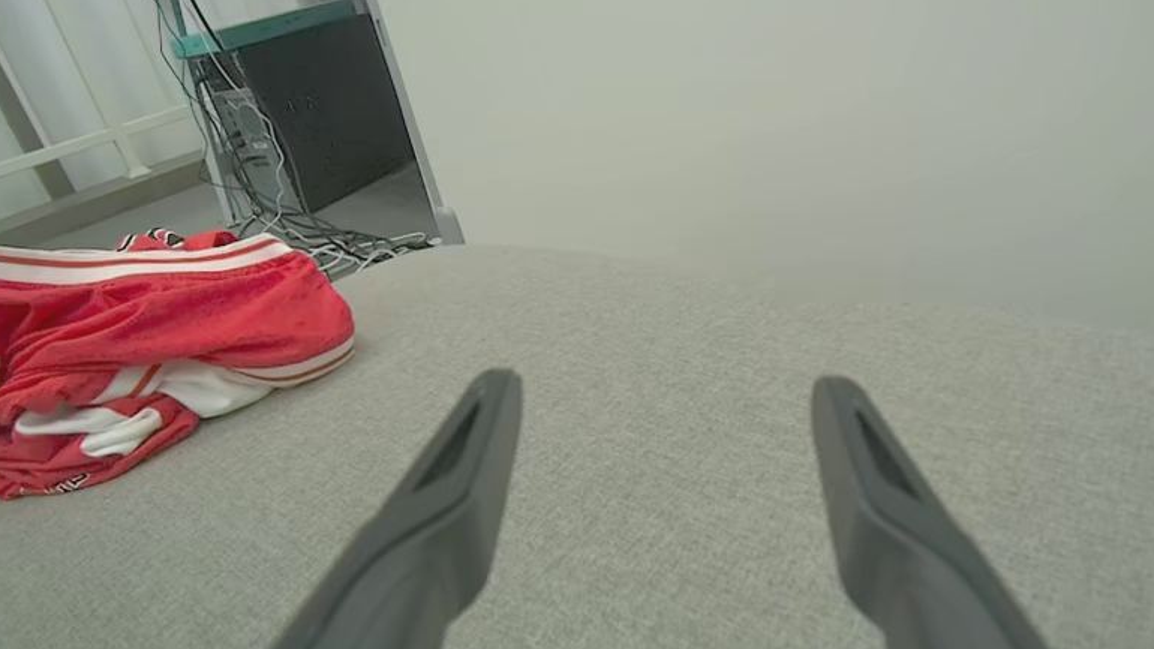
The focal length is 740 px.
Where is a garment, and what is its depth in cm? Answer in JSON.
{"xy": [89, 349], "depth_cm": 34.2}
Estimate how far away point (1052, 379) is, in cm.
30.9
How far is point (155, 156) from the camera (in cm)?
281.3
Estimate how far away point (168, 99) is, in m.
2.718
